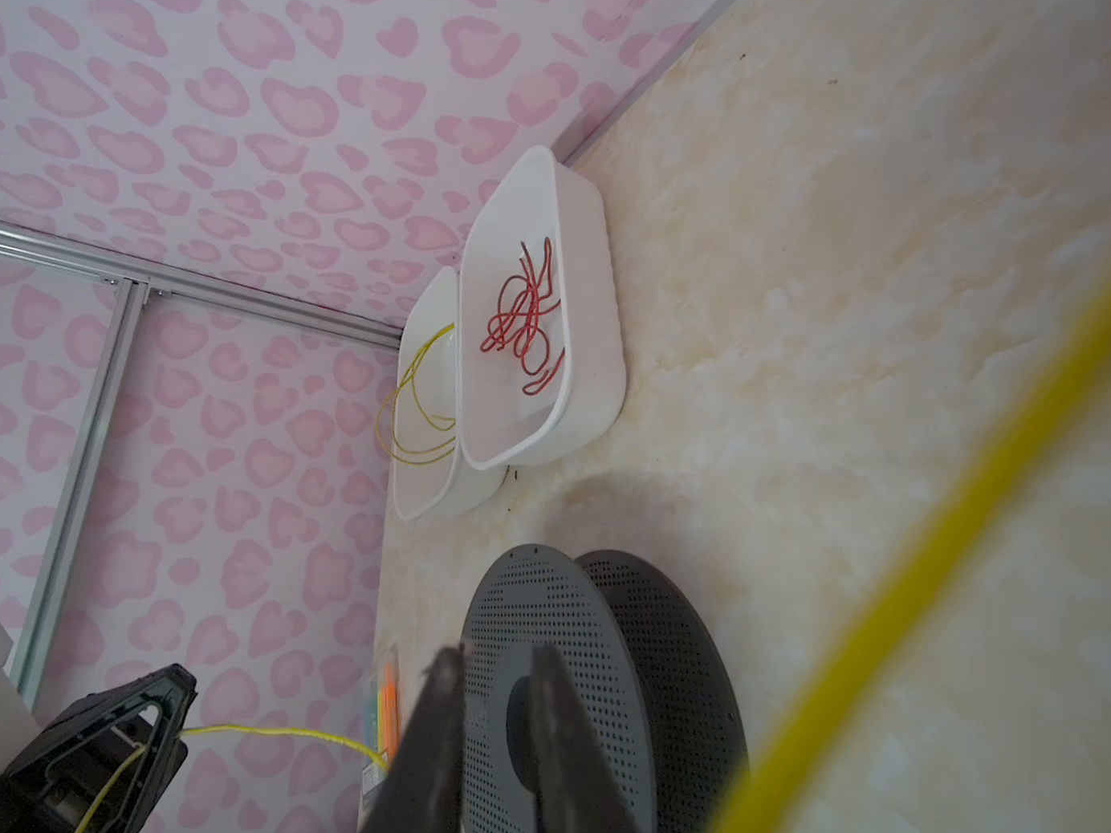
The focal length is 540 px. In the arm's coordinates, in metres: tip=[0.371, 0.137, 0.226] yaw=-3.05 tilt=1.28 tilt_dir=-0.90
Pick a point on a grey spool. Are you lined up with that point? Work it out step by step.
Grey spool: pixel (596, 605)
Where the gripper would land, going straight down: (1031, 662)
Error right in the image ≈ -0.148 m
Error up in the image ≈ 0.027 m
Image right, in the arm's axes = (cos(yaw), sin(yaw)) = (cos(-3.05), sin(-3.05)) = (-0.996, -0.091)
Image up, in the arm's axes = (-sin(yaw), cos(yaw)) = (0.091, -0.996)
Move = error right · image right + error up · image up = -0.148 · (-0.996, -0.091) + 0.027 · (0.091, -0.996) = (0.150, -0.013) m
New position = tip + move = (0.371, 0.137) + (0.150, -0.013) = (0.521, 0.124) m
Length of the move = √(0.150² + (-0.013)²) = 0.151 m
Lined up (within 0.02 m)? 0.151 ≥ 0.02, so no
